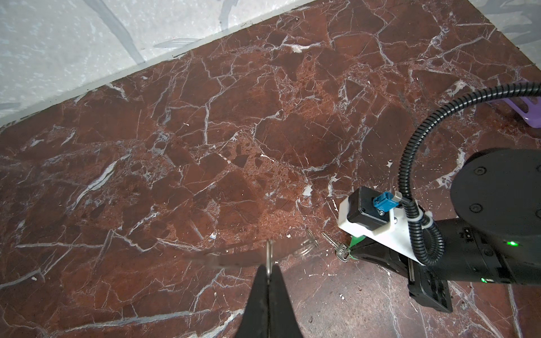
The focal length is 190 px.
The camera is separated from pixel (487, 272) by 0.17 m.
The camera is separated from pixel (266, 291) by 0.07 m.
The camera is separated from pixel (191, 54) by 0.41 m.
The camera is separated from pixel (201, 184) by 0.34 m.
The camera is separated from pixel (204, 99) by 0.38 m.
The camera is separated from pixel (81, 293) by 0.29 m.
